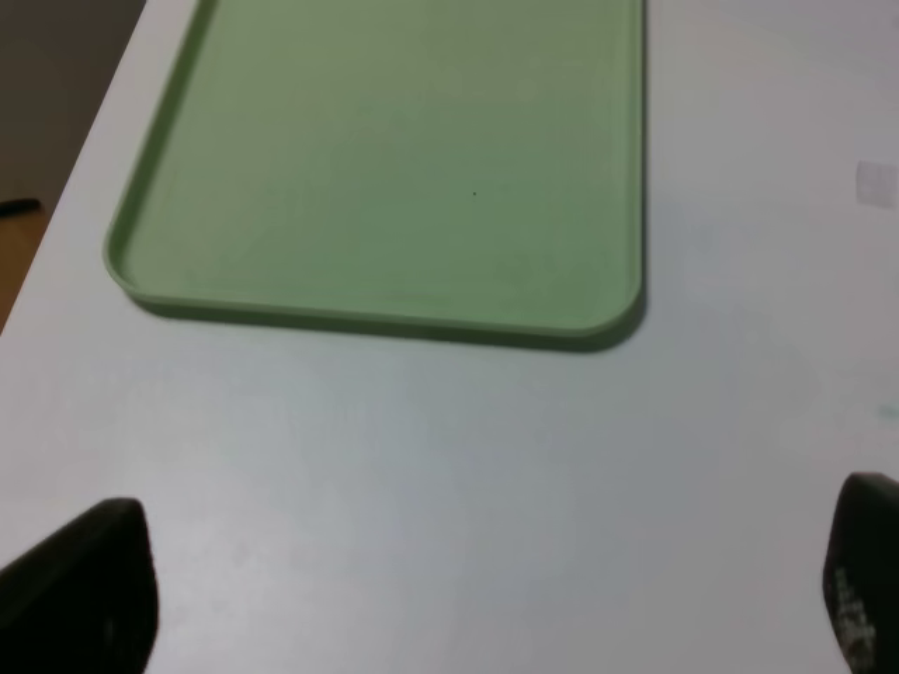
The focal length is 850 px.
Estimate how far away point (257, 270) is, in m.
0.42
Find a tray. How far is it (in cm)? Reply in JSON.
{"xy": [398, 167], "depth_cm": 44.9}
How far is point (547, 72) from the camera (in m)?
0.48
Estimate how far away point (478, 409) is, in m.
0.38
